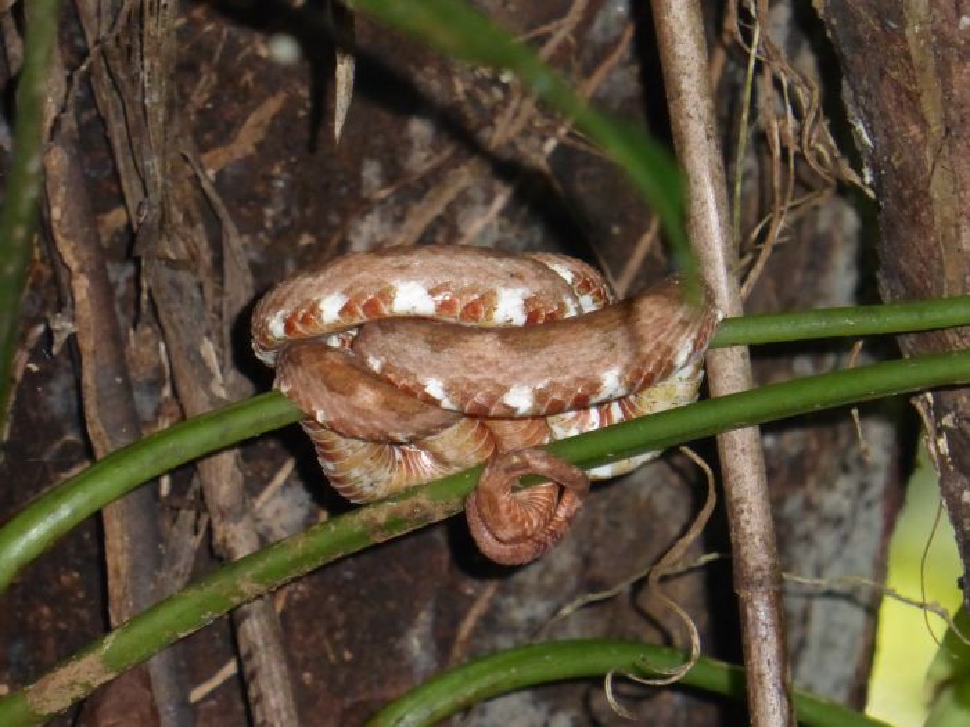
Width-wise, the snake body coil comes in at 9 cm.
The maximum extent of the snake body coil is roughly 13 cm.
